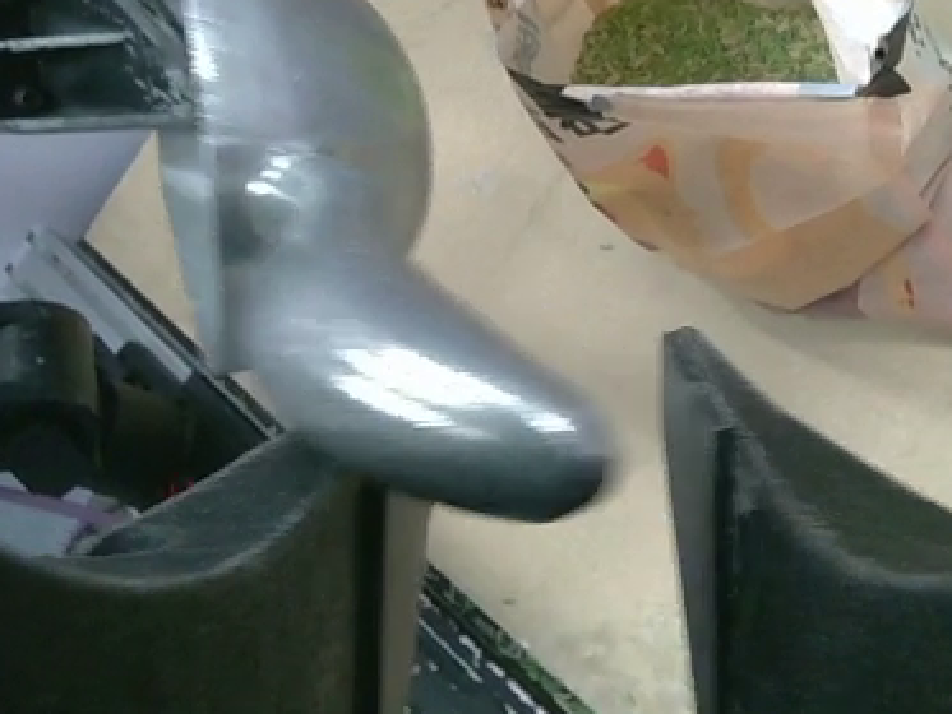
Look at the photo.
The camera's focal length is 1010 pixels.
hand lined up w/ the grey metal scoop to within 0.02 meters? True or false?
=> false
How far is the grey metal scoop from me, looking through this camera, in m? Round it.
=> Close to 0.14 meters.
